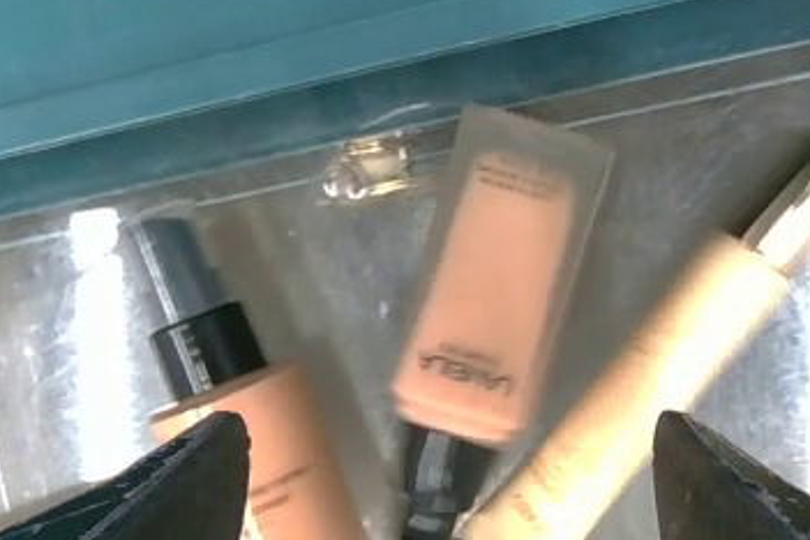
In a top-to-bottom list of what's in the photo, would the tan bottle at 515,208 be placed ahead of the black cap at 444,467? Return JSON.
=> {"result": "yes"}
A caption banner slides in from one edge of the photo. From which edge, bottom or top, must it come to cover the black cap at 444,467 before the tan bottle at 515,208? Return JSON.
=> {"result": "bottom"}
